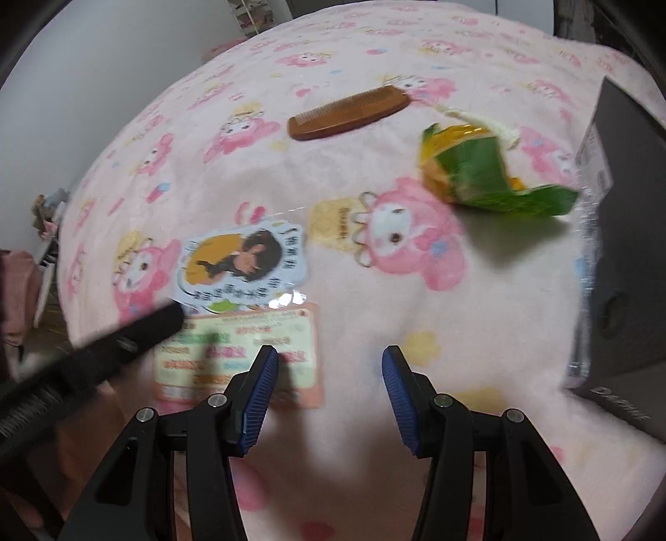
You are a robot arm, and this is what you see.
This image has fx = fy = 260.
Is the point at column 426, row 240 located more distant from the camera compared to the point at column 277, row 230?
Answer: Nope
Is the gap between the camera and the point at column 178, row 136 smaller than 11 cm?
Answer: Nope
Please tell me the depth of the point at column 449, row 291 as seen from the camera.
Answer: 12.0 cm
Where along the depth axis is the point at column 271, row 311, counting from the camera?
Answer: 13.7 cm
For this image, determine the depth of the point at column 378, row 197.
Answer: 15.5 cm
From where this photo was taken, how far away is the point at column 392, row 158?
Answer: 16.7 cm
